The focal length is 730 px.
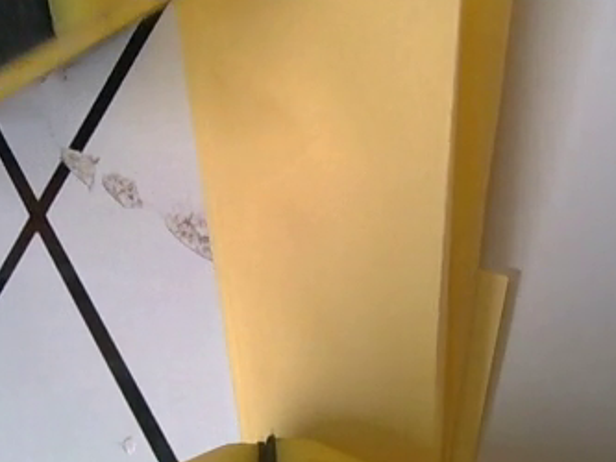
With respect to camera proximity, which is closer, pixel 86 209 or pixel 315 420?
pixel 315 420

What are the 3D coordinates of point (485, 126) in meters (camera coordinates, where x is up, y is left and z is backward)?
(0.012, -0.019, -0.082)

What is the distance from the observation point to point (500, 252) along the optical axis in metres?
0.082

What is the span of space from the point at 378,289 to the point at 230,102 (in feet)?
0.114

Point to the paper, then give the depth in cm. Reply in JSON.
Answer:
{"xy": [348, 174], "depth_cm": 8.9}

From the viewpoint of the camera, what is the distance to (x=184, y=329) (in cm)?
11.2

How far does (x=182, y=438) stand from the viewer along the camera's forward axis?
0.366 ft

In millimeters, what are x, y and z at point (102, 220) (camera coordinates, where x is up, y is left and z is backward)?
(2, 36, -126)

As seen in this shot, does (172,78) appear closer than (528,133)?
No

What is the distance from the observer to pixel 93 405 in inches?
4.95

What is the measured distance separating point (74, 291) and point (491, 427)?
7.9cm

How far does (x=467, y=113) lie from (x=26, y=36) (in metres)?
0.047

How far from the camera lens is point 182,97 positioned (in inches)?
4.48

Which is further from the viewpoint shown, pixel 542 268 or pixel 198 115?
pixel 198 115

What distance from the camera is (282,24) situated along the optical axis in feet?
0.308

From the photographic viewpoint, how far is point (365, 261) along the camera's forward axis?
0.088 metres

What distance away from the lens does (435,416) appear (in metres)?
0.084
